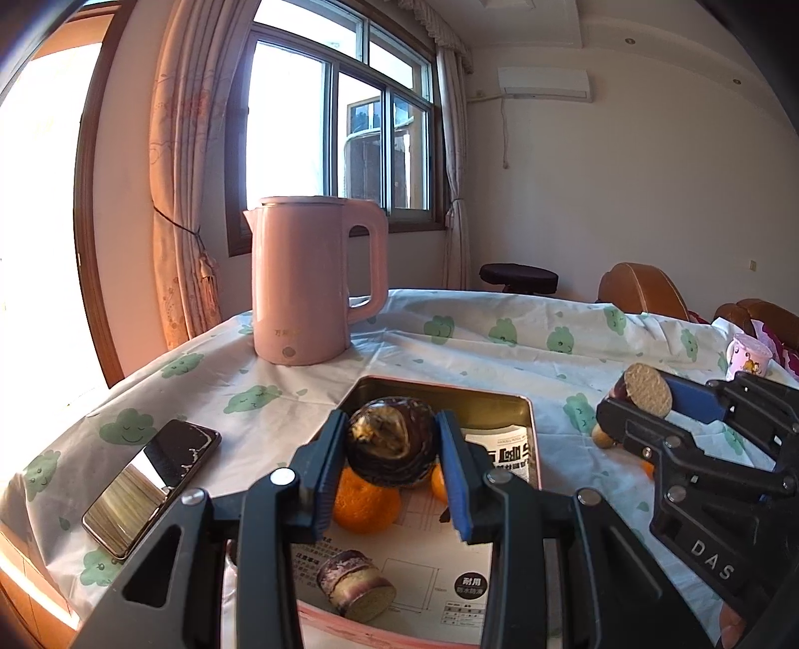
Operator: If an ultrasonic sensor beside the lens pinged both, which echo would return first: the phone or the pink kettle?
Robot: The phone
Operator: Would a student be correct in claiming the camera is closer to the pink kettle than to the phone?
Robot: No
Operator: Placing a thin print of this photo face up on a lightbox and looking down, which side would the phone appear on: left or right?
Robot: Left
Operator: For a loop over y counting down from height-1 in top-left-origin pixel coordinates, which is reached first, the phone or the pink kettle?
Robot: The phone
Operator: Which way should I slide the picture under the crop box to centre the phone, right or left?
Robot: Right
